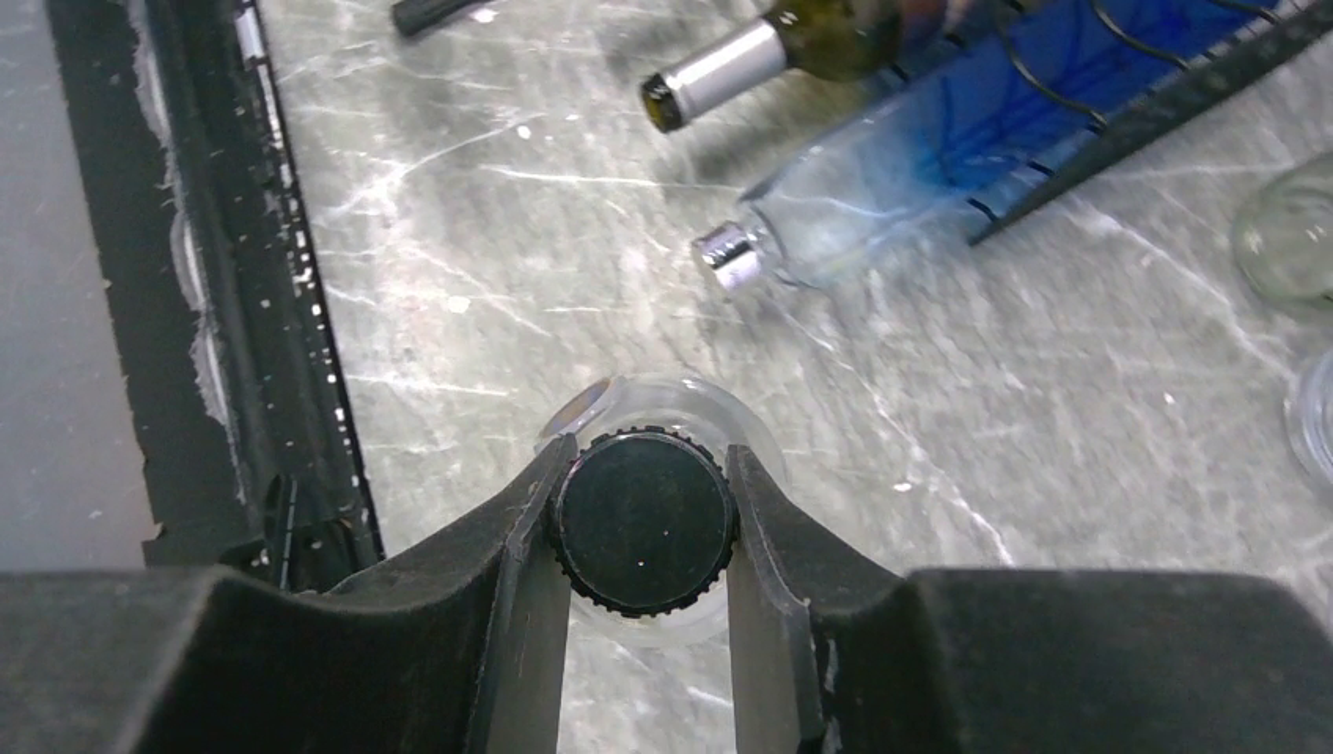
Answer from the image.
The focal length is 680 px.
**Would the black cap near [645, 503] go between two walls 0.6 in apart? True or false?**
false

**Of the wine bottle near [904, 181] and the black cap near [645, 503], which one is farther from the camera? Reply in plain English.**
The wine bottle is farther.

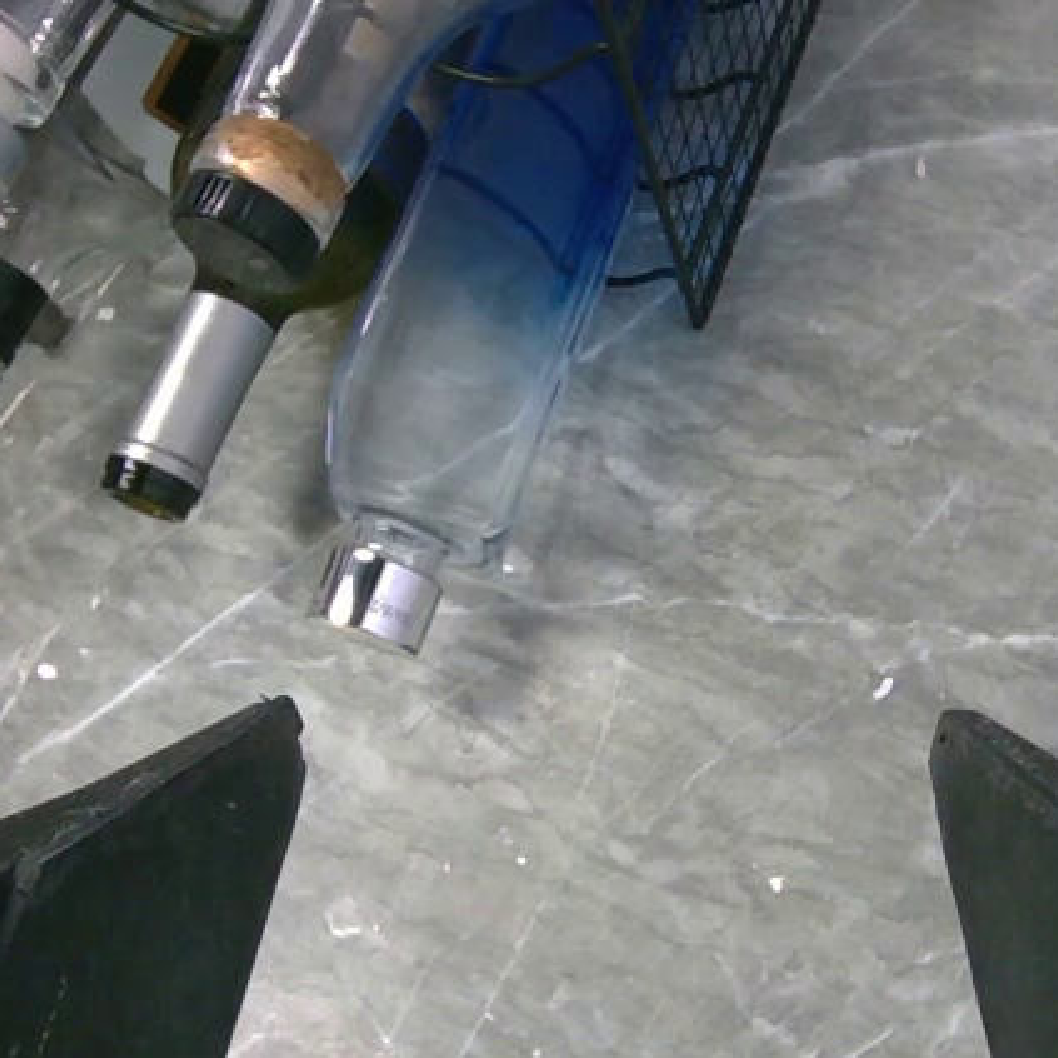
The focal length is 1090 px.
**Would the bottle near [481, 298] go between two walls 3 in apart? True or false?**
true

